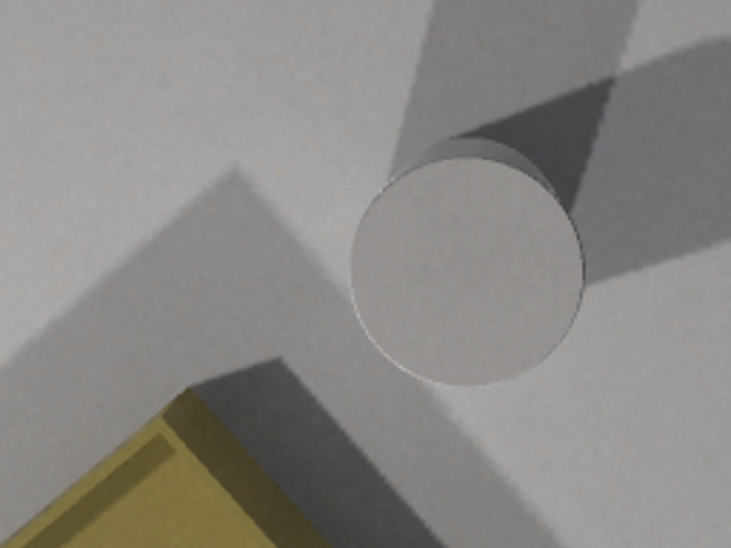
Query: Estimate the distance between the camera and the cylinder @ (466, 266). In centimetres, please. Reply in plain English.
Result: The camera is separated from the cylinder @ (466, 266) by 27 cm.
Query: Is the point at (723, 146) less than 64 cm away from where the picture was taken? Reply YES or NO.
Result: YES
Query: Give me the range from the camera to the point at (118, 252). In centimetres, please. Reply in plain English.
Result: Seen from the camera, the point at (118, 252) lies at a depth of 36 cm.
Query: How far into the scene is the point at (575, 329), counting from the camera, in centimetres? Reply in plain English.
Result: The point at (575, 329) appears at a camera distance of 35 cm.
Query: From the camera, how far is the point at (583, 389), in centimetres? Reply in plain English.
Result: The camera sees the point at (583, 389) at a depth of 36 cm.
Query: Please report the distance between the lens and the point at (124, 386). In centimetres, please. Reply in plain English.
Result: In camera coordinates, the point at (124, 386) has a depth of 37 cm.
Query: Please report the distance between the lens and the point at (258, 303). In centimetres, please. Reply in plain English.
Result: The camera sees the point at (258, 303) at a depth of 36 cm.
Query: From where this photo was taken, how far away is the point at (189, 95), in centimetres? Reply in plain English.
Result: The z-distance from the camera to the point at (189, 95) is 35 cm.
